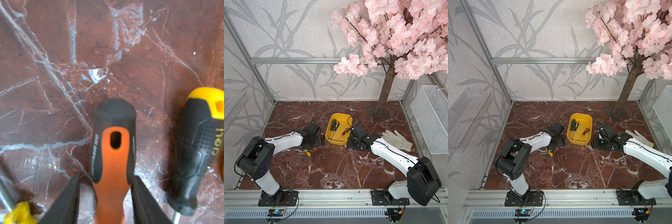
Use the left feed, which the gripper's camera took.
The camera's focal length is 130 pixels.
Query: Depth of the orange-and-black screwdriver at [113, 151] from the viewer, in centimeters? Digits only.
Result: 6.7
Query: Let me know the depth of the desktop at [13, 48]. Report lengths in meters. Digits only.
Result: 0.083
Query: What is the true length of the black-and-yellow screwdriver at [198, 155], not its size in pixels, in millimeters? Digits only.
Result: 86
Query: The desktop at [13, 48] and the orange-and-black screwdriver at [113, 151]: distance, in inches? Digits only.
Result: 3.5
